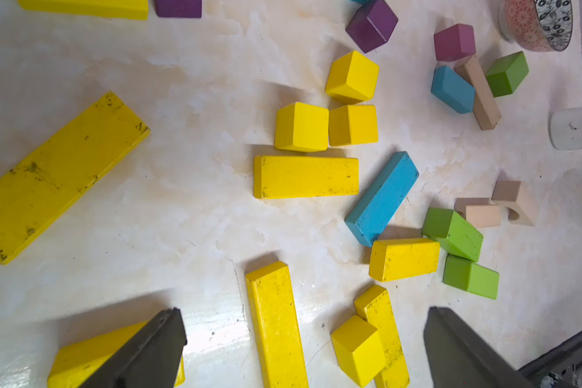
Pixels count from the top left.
fingertip distance (the yellow block at (18, 207)) ... 15 cm
fingertip distance (the yellow bar at (267, 282)) ... 12 cm
fingertip distance (the yellow cube at (353, 75)) ... 19 cm
